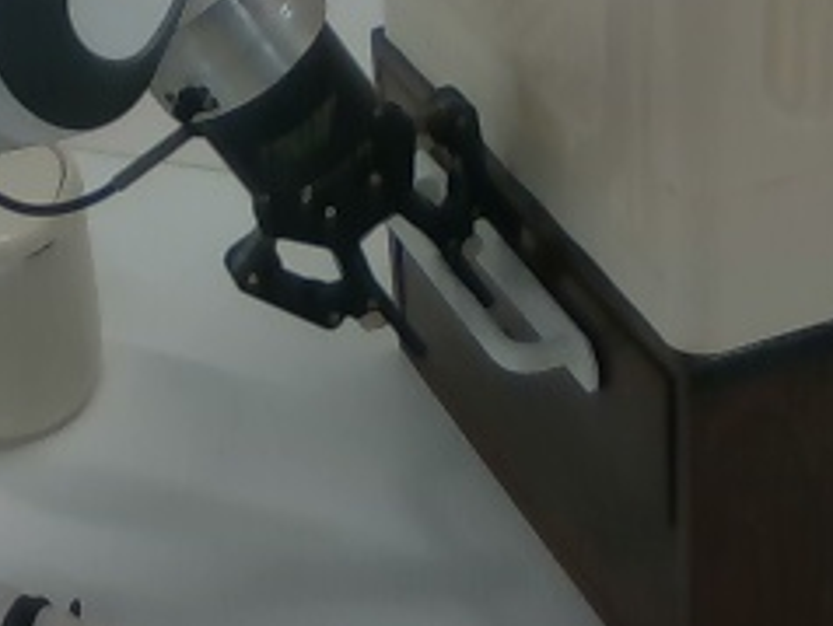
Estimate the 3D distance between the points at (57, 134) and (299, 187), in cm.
15.4
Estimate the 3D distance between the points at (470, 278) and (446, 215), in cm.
3.3
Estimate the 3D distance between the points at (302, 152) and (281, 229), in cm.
5.5
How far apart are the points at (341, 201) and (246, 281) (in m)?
0.06
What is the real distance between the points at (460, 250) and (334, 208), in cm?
7.3
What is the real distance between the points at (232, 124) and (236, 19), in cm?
5.7
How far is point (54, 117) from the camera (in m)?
0.80
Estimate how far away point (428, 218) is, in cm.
97.3
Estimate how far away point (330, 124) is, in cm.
91.7
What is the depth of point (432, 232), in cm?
98.2
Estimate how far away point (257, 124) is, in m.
0.91
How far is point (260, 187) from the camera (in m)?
0.94
